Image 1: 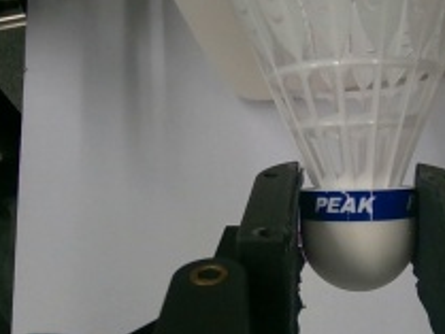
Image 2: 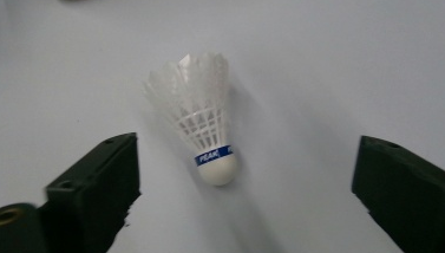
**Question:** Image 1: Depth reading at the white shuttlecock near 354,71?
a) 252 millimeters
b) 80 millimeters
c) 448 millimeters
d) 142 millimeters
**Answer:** b) 80 millimeters

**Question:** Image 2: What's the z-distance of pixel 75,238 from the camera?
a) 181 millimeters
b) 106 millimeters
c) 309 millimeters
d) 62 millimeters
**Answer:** d) 62 millimeters

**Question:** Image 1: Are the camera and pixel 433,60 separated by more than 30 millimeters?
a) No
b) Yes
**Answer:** b) Yes

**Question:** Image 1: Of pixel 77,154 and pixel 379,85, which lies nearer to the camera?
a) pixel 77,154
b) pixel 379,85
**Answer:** b) pixel 379,85

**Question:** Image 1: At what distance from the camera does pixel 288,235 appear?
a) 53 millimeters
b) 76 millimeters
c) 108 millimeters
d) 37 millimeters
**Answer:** b) 76 millimeters

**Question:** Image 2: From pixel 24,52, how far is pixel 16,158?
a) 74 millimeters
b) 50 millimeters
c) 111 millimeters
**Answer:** c) 111 millimeters

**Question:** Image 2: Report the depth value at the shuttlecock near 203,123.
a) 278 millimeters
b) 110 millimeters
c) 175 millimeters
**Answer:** c) 175 millimeters

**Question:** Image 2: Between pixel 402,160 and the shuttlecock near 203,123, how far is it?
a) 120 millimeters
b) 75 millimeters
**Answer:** a) 120 millimeters

